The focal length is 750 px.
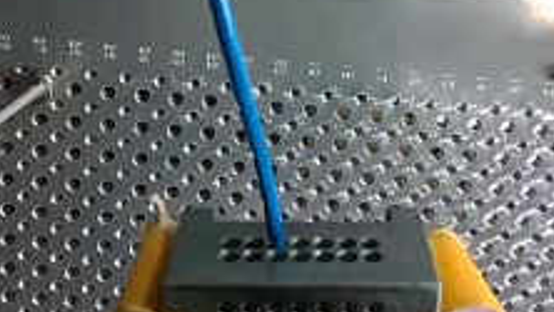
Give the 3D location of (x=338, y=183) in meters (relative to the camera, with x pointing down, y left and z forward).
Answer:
(0.017, -0.038, 0.463)

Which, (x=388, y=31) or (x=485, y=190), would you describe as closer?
(x=388, y=31)

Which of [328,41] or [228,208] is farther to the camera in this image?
[228,208]

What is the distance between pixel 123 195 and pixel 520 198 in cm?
24.6

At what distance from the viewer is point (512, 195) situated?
465 millimetres

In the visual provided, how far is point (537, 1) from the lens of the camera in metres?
0.426

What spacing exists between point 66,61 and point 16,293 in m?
0.157

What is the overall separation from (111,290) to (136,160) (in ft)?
0.295

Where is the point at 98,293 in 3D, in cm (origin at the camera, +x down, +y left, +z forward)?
(8.8, 11.5, 48.8)

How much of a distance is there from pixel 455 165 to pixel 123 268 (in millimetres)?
219

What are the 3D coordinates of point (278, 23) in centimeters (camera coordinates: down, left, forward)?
(-7.6, -0.1, 43.2)

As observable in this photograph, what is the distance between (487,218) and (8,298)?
1.021ft

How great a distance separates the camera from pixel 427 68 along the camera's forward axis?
1.443ft

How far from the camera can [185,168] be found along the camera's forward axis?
1.512ft

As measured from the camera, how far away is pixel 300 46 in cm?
43.6

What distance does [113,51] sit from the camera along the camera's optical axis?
0.438m

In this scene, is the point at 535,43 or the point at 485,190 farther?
the point at 485,190

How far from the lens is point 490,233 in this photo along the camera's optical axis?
47.3 cm

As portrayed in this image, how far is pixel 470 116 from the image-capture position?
0.449 m

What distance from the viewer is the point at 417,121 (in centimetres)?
45.0

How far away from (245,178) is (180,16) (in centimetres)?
10.6
